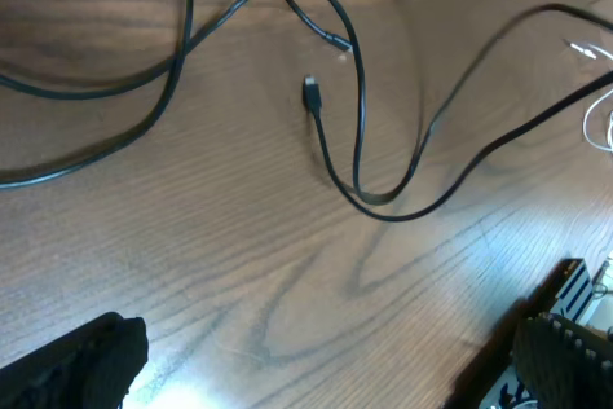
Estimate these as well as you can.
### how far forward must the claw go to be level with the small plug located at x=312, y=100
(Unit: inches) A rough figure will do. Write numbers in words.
eleven inches

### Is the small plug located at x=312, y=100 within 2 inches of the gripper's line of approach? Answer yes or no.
yes

